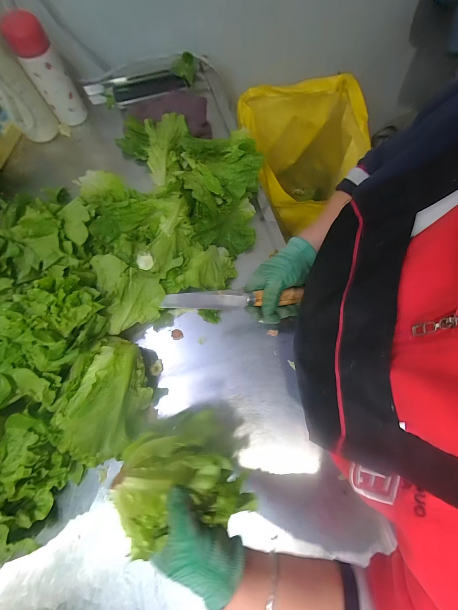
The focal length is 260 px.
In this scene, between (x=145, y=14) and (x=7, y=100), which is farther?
(x=145, y=14)

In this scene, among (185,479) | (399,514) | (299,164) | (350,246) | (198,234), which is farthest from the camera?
(299,164)

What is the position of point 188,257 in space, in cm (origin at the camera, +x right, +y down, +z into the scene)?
(-6.9, -8.0, 46.8)

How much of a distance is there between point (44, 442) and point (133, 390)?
0.12 m

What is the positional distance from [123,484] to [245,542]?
0.26 m

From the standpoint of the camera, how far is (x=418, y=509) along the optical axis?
152mm

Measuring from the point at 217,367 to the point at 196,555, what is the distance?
0.828 ft

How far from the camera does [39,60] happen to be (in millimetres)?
522

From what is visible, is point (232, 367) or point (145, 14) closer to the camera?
point (232, 367)

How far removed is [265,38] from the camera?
0.68m

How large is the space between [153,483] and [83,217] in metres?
0.42

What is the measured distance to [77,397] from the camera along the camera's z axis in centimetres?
37.0

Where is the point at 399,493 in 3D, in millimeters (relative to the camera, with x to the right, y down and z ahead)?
(117, 129, 165)

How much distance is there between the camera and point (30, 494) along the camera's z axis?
36.6cm

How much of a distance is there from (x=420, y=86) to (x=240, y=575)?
4.158 ft

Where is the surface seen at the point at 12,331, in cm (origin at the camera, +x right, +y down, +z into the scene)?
(-27.1, 3.6, 34.8)

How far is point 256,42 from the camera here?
27.28 inches

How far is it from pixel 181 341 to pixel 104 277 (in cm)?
16.0

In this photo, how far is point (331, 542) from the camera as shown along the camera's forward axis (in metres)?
0.36

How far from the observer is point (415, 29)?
0.72 m

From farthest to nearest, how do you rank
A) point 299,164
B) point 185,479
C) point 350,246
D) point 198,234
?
1. point 299,164
2. point 198,234
3. point 350,246
4. point 185,479

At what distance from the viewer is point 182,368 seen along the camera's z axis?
1.483ft

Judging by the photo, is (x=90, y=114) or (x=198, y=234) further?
(x=90, y=114)
